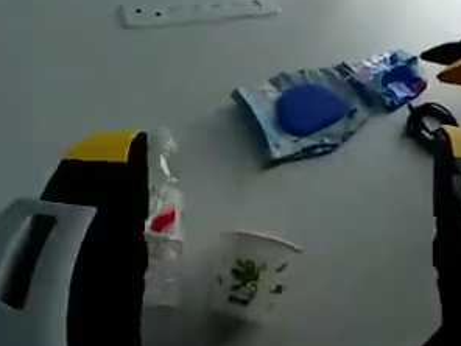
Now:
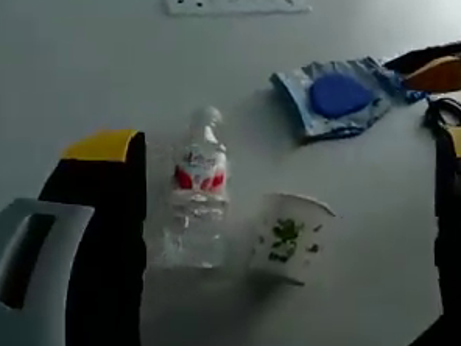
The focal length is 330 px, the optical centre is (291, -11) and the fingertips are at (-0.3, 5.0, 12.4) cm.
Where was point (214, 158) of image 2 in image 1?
[165, 192]
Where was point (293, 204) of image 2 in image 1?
[253, 244]
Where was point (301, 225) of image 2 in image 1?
[262, 266]
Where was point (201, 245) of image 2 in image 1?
[158, 283]
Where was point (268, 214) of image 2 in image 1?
[227, 253]
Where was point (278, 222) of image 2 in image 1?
[237, 263]
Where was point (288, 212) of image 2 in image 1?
[248, 252]
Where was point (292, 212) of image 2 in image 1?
[252, 252]
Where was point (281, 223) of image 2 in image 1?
[240, 265]
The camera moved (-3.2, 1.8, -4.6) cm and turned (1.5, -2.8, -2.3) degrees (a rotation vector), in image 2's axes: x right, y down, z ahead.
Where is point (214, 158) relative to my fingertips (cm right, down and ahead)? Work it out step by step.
In image 1: (165, 192)
Lens distortion: too large to triangulate
Estimated depth ≈ 27.6 cm
Right of the camera ≈ -7.2 cm
Down from the camera ≈ 15.9 cm
From the fingertips = (right, down, depth) - fingertips = (-7.2, 15.9, 27.6) - (-0.3, 5.0, 12.4) = (-6.9, 10.9, 15.2) cm
Between the fingers? no
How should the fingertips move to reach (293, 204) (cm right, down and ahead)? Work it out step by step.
In image 1: (253, 244)
Lens distortion: too large to triangulate
Estimated depth ≈ 25.1 cm
Right of the camera ≈ 0.2 cm
Down from the camera ≈ 19.4 cm
From the fingertips = (right, down, depth) - fingertips = (0.2, 19.4, 25.1) - (-0.3, 5.0, 12.4) = (0.5, 14.4, 12.7) cm
Between the fingers? no
